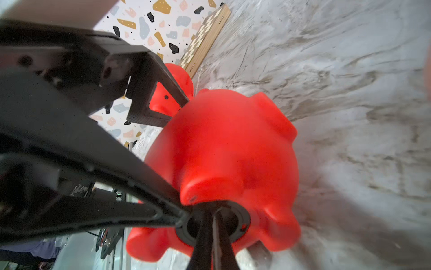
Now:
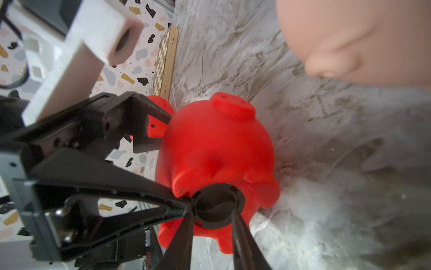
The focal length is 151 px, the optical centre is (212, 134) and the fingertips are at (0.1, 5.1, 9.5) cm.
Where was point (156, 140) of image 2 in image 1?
[158, 116]
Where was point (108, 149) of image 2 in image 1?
[97, 104]
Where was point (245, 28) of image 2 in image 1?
[315, 36]
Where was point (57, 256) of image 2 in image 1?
out of view
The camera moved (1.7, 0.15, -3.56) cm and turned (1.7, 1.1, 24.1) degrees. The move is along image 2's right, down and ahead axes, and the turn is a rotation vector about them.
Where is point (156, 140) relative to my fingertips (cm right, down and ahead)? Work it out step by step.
In image 1: (158, 116)
Lens distortion: small
Corrected for the turn = (158, 116) rotated by (-1.7, -1.1, -24.1) degrees = (153, 145)
Disparity in y = 145 − 140 = 5 px, too small to triangulate
Depth by eye ≈ 18.7 cm
Right of the camera = (x − centre x) × depth / focal length = (156 − 212) × 18.7 / 151 = -6.9 cm
Down from the camera = (y − centre y) × depth / focal length = (140 − 134) × 18.7 / 151 = 0.7 cm
Offset = (right, down, depth) − fingertips = (-6.9, 0.7, 18.7) − (0.1, 5.1, 9.5) = (-7.0, -4.4, 9.2) cm
Is that point where the fingertips would close? no
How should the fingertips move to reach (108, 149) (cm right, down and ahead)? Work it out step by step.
In image 1: (97, 104)
Lens distortion: small, but non-square pixels can throw off triangulation
Depth by eye ≈ 14.1 cm
Right of the camera = (x − centre x) × depth / focal length = (108 − 212) × 14.1 / 151 = -9.7 cm
Down from the camera = (y − centre y) × depth / focal length = (149 − 134) × 14.1 / 151 = 1.4 cm
Offset = (right, down, depth) − fingertips = (-9.7, 1.4, 14.1) − (0.1, 5.1, 9.5) = (-9.8, -3.7, 4.6) cm
Is that point where the fingertips would close? no
